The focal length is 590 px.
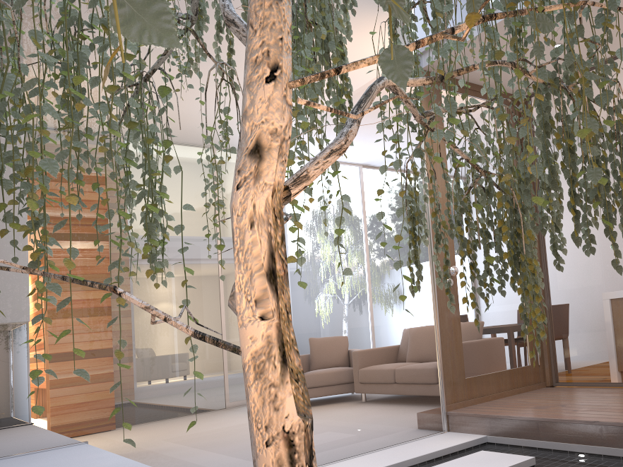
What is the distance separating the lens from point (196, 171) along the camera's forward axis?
3468 mm

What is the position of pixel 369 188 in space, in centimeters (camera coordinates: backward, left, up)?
(-397, -37, 29)

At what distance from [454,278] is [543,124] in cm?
282

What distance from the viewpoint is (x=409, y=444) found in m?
3.70

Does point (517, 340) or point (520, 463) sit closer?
point (520, 463)

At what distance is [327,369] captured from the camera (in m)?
3.60

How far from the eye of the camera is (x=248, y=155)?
40.0 inches

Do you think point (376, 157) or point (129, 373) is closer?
point (129, 373)

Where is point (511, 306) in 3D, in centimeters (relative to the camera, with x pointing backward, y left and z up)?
(-443, -154, -56)

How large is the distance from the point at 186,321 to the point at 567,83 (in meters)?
2.38

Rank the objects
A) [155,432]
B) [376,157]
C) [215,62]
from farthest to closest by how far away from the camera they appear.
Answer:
[376,157] > [155,432] > [215,62]

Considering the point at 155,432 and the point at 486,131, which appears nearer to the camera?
the point at 486,131

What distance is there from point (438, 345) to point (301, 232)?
125 cm

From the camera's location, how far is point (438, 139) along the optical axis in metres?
1.08

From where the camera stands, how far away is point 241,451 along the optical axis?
330 cm

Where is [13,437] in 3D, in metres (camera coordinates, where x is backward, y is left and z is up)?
(-2.89, 1.19, -0.87)

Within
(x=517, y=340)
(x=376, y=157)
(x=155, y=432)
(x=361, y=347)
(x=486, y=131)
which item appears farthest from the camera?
(x=517, y=340)

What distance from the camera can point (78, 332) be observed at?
3.08 meters

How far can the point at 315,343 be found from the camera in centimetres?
360

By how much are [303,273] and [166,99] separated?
6.02 feet

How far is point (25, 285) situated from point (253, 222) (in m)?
2.33

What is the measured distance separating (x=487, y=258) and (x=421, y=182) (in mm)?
2611

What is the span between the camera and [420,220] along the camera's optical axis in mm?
1980
